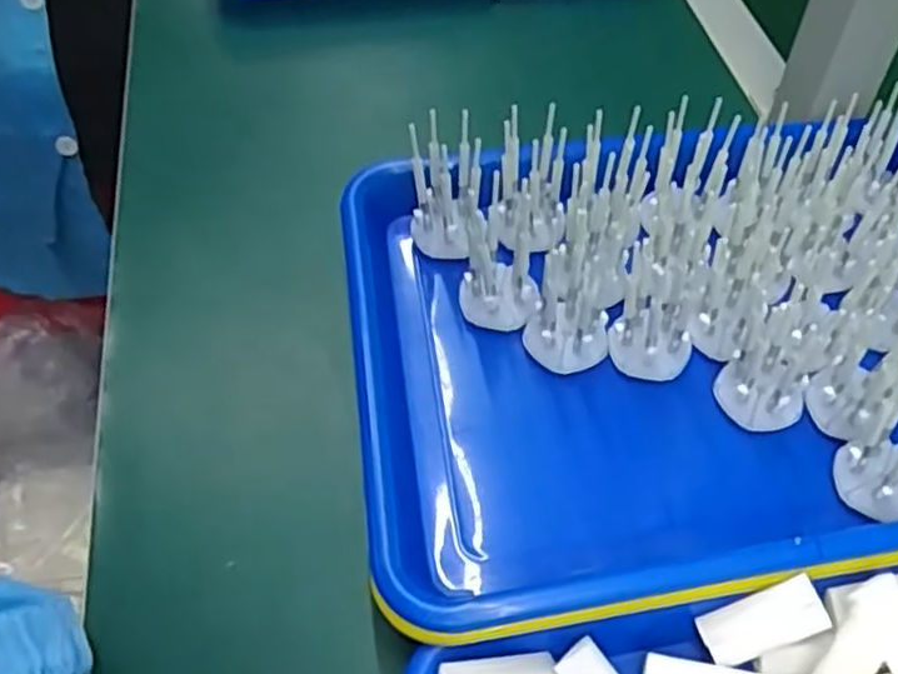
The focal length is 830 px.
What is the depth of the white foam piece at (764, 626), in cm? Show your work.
Edge pixels: (706, 647), (821, 599)
Actual size ≈ 4.7 cm
Apparent size = √((821 − 706)² + (647 − 599)²) = 125 px
Distance from the camera = focal length × actual size ÷ apparent size = 830 × 4.7 ÷ 125 = 31.2 cm
